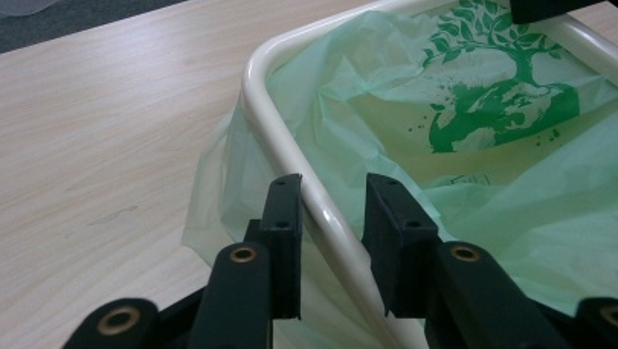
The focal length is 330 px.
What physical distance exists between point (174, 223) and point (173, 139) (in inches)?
2.98

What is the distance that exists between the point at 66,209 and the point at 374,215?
9.98 inches

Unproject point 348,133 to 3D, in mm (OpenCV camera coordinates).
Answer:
(15, -15, 125)

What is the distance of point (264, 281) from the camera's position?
0.061 m

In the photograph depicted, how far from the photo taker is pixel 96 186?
0.835ft

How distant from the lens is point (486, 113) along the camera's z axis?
16.2 centimetres

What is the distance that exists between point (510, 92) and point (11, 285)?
32.0 centimetres

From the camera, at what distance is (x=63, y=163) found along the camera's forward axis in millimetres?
261

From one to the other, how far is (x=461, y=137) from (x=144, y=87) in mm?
271

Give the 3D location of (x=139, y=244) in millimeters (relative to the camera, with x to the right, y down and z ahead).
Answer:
(-123, 51, 237)

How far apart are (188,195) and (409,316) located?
0.217 m

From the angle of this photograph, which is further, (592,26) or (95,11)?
(95,11)

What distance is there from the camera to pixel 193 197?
0.843 feet

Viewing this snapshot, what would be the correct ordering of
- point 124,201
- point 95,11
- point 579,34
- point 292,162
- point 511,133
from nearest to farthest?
point 292,162 < point 579,34 < point 511,133 < point 124,201 < point 95,11

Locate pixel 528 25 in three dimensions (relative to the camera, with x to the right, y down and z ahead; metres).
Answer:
(0.106, -0.072, 0.161)

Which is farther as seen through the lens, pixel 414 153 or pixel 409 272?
pixel 414 153

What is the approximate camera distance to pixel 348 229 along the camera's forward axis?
9.0cm

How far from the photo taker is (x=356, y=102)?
0.487ft

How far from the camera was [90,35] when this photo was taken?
32.6 cm

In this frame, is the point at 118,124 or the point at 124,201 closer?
the point at 124,201

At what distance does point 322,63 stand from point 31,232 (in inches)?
9.56

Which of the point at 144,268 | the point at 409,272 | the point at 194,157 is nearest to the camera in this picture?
the point at 409,272

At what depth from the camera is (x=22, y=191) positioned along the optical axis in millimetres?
247
